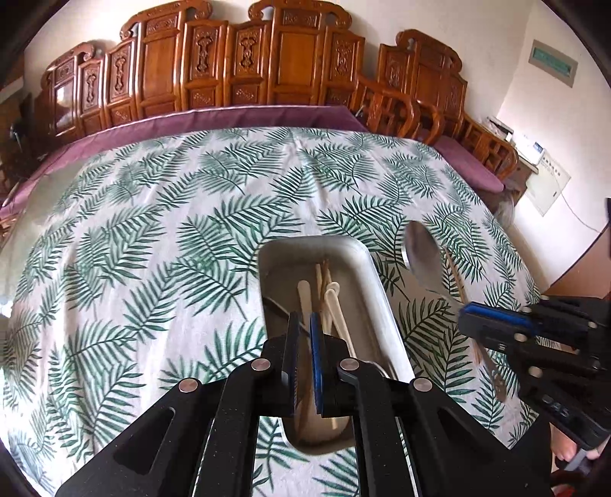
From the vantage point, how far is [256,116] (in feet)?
2.81

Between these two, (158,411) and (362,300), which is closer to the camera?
(158,411)

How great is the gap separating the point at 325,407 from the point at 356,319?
0.20 metres

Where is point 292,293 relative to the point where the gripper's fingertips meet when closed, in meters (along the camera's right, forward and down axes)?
(-0.014, 0.136, 0.003)

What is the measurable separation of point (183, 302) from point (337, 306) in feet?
0.58

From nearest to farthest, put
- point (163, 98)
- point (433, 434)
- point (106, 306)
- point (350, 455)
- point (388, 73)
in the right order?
point (433, 434), point (350, 455), point (106, 306), point (163, 98), point (388, 73)

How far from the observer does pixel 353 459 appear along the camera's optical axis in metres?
0.17

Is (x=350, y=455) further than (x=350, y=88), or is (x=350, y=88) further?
(x=350, y=88)

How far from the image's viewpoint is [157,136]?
2.320ft

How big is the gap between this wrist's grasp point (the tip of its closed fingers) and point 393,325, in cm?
11.8

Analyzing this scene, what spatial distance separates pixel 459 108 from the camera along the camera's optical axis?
3.584ft

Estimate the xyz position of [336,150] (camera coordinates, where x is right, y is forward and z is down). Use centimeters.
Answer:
(7.3, 50.6, -25.7)

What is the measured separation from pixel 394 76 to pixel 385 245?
1259 millimetres

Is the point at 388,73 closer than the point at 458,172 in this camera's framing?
No

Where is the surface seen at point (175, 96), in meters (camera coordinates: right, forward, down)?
(-0.657, 0.833, -0.828)

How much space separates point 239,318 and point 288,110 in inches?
40.30

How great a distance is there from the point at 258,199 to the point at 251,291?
16.6 cm

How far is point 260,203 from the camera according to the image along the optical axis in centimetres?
35.8

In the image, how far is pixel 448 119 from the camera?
114.6 cm

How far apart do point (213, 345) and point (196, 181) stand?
0.29m

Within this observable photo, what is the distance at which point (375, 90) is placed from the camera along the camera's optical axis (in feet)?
2.68

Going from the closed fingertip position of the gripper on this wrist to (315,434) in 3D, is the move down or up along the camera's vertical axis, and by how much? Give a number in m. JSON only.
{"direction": "down", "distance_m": 0.123}

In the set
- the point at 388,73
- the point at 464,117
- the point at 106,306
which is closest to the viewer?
the point at 106,306

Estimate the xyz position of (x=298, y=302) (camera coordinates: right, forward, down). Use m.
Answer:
(-0.008, 0.260, 0.047)

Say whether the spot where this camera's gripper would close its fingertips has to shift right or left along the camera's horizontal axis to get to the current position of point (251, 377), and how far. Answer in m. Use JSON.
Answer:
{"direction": "left", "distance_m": 0.019}

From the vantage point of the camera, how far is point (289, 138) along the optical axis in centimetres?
51.2

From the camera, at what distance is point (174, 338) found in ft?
0.71
